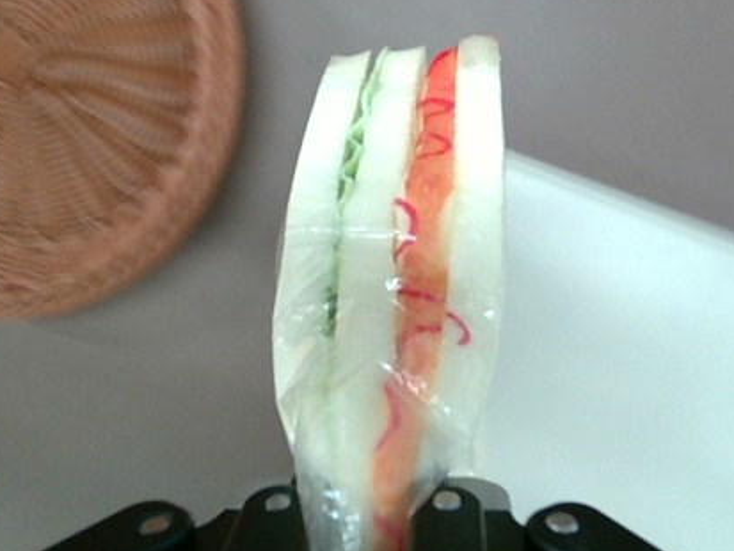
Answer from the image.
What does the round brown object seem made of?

Woven wicker

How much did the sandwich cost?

Can't tell from the photo

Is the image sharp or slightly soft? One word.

Soft

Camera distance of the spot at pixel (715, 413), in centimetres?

approximately 44.1 cm

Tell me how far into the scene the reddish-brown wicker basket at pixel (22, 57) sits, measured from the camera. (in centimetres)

approximately 41.7 cm

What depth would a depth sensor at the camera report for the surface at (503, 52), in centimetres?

approximately 40.3 cm

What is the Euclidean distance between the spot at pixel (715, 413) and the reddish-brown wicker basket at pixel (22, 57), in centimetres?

approximately 48.6 cm

